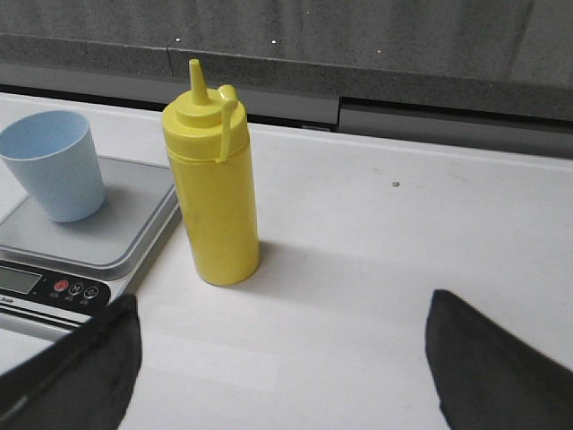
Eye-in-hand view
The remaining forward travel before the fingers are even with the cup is 267 millimetres.
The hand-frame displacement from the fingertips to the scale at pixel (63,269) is 202 millimetres left, 123 millimetres down and 253 millimetres forward.
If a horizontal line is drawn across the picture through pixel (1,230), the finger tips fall below it.
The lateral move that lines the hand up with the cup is 186 millimetres left.
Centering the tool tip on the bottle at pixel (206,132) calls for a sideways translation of 56 millimetres left.
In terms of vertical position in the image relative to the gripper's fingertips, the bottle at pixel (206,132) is further up.
